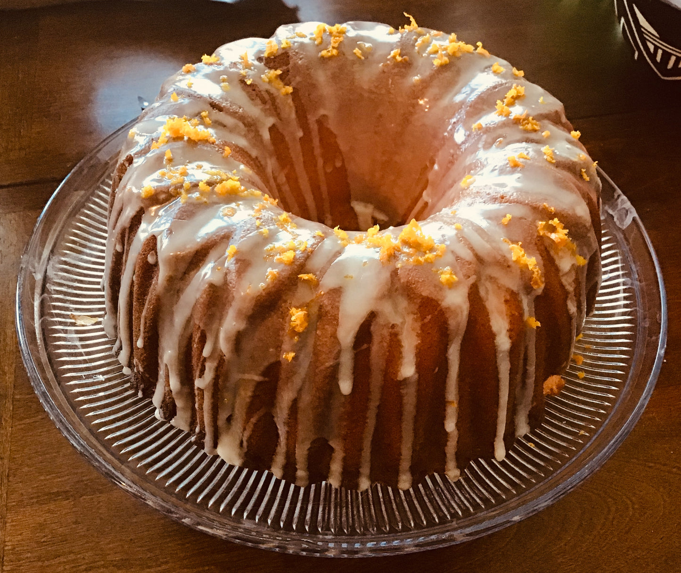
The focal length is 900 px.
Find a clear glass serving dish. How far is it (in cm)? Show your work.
Position in the image: (321, 506)
Endpoints: (30, 377), (631, 425)
Span in the image = sqrt((631 - 30)**2 + (425 - 377)**2) = 603 px
Real span ~ 30.6 cm
Distance = focal length * real span / span in the image = 900 * 30.6 / 603 = 45.7 cm
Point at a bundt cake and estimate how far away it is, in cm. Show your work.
Position in the image: (353, 252)
Endpoints: (108, 269), (598, 235)
Span in the image = sqrt((598 - 108)**2 + (269 - 235)**2) = 491 px
Real span ~ 24.0 cm
Distance = focal length * real span / span in the image = 900 * 24.0 / 491 = 44.0 cm
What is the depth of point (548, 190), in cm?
44.7
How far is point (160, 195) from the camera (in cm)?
43.8
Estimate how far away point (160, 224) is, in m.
0.431
